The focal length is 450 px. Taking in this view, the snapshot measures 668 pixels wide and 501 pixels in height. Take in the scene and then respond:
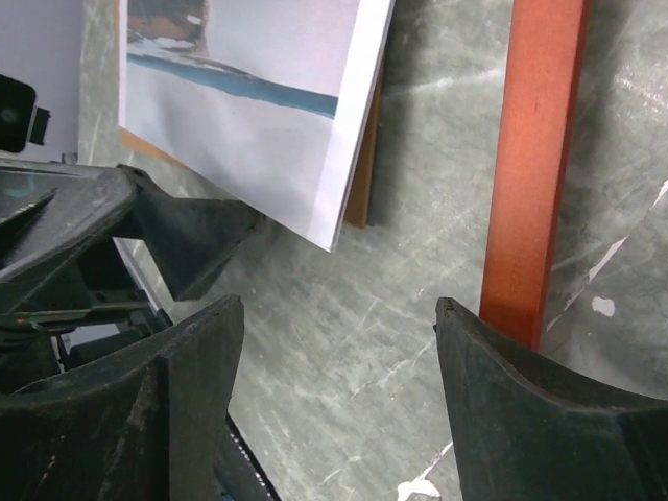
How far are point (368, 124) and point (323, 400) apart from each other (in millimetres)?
157

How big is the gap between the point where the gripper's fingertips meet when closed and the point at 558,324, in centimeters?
7.7

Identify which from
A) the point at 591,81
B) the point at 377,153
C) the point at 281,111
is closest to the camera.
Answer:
the point at 591,81

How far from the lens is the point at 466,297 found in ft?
0.590

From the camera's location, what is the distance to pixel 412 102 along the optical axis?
183 millimetres

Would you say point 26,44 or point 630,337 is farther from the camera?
point 26,44

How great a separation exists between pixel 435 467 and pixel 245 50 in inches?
9.13

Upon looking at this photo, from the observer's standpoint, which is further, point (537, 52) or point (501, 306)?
point (501, 306)

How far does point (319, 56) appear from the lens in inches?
8.02

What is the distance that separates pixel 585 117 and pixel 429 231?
0.236ft

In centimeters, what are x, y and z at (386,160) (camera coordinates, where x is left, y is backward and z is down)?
(-2.3, -19.8, -4.0)

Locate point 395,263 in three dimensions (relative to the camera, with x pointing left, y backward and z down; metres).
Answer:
(-0.028, -0.204, 0.006)

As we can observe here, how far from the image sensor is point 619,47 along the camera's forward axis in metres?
0.127

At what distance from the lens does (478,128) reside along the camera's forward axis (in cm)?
16.4

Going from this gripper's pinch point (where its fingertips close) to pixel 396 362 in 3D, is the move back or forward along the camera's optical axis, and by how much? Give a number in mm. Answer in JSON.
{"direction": "forward", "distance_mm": 65}

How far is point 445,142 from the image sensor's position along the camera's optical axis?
0.574 ft

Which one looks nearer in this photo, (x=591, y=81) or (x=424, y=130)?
(x=591, y=81)

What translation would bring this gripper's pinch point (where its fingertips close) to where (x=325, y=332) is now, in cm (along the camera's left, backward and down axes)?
(0.6, -10.0, 2.7)

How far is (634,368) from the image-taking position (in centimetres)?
13.8

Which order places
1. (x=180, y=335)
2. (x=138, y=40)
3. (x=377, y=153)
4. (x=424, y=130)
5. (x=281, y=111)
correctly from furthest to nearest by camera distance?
(x=138, y=40)
(x=281, y=111)
(x=377, y=153)
(x=424, y=130)
(x=180, y=335)

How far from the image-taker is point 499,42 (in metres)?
0.153

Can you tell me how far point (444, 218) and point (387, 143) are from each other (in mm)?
43

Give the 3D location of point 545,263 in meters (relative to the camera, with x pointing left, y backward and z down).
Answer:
(-0.065, -0.136, 0.004)

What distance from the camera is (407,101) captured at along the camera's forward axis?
0.185m

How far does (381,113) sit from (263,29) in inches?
3.48

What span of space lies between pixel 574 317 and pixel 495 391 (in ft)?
0.273

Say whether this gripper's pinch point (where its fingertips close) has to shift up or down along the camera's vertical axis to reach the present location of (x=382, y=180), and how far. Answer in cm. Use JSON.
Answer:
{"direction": "up", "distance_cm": 5.0}
